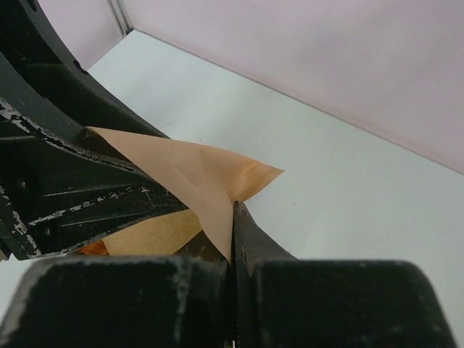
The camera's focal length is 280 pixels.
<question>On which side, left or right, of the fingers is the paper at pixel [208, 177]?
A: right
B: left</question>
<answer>B</answer>
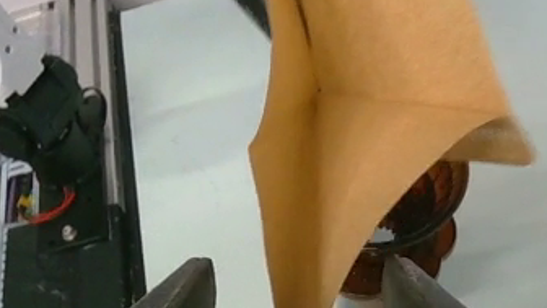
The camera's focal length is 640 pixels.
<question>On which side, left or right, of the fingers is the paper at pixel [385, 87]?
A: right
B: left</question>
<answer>A</answer>
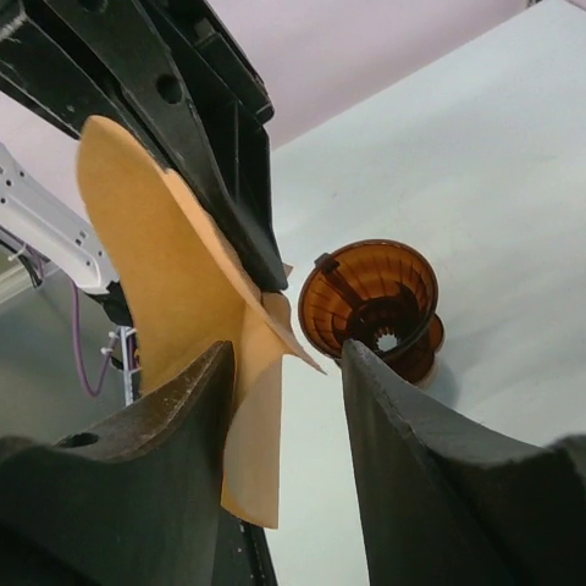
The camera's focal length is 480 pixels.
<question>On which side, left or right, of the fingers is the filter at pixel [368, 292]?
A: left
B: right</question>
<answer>B</answer>
